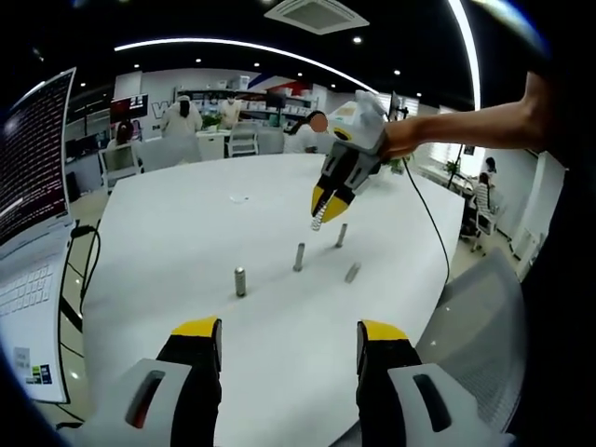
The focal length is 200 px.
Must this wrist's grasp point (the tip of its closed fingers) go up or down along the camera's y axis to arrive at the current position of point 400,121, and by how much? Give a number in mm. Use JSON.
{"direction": "up", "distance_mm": 238}

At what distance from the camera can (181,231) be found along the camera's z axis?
421mm

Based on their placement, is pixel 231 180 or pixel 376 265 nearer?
pixel 376 265

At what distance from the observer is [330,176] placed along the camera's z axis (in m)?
0.297

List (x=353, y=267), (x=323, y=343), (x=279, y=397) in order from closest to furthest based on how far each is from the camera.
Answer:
(x=279, y=397), (x=323, y=343), (x=353, y=267)

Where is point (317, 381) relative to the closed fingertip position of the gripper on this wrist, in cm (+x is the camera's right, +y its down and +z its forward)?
(2.6, 12.7, 7.7)

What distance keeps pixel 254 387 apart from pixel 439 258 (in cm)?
54.9

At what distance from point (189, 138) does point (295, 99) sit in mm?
5624

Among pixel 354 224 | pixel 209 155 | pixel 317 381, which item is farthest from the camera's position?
pixel 209 155

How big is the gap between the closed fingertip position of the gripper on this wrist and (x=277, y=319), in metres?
0.172

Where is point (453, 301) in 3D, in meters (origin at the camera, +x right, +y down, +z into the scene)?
(0.357, 0.154, 0.312)

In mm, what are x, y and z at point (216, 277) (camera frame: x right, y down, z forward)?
(-136, 79, 323)

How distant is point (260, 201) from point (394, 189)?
0.766m

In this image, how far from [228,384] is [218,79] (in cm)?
642.0

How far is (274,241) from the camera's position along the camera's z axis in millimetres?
434

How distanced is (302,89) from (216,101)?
9.795 feet

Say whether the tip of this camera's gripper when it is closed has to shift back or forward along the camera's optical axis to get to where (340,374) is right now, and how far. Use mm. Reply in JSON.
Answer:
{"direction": "forward", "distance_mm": 86}

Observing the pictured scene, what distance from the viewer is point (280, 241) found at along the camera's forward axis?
1.432 ft

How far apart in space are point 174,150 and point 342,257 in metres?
1.217

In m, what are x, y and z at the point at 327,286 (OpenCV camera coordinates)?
(0.061, 0.096, 0.339)

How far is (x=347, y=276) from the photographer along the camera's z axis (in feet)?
1.182

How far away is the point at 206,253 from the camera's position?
370 millimetres

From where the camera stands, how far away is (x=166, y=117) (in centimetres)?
173.0

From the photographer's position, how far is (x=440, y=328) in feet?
0.892

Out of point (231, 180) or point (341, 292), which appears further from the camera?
point (231, 180)

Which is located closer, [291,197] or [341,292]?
[341,292]

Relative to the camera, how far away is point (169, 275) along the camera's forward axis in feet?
0.998
